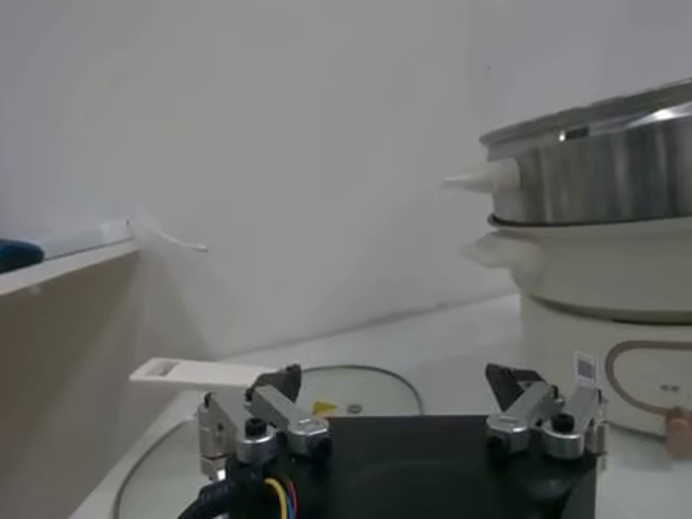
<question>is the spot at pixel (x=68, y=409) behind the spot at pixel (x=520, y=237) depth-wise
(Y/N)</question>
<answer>Y</answer>
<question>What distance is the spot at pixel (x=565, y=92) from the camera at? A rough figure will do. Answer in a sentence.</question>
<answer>The image puts the spot at pixel (x=565, y=92) at a depth of 643 mm.</answer>
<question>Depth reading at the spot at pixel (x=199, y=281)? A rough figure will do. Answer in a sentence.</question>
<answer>The camera depth at the spot at pixel (x=199, y=281) is 719 mm.</answer>
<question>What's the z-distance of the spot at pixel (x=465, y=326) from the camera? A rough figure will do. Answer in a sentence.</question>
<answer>The spot at pixel (x=465, y=326) lies at roughly 617 mm from the camera.</answer>
